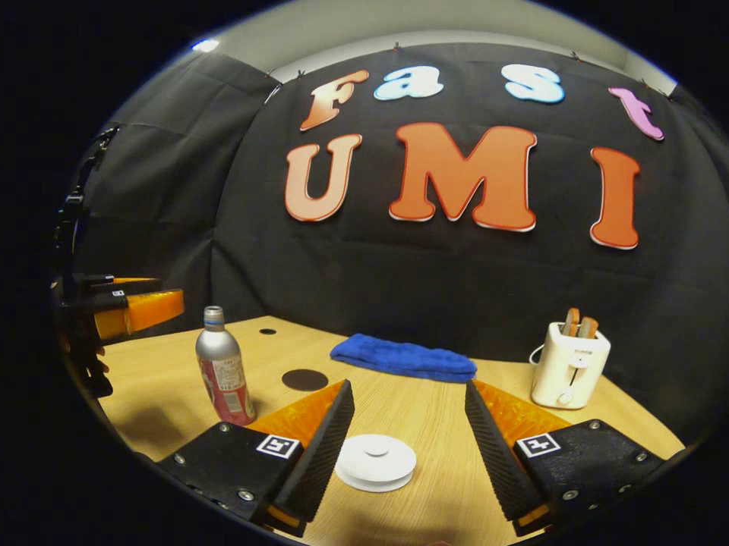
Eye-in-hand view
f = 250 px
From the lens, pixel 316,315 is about 836 mm away.
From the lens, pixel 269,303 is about 947 mm away.
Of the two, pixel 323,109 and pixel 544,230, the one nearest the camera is pixel 544,230.
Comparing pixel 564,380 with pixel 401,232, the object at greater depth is pixel 401,232.
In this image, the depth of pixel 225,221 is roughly 896 mm.
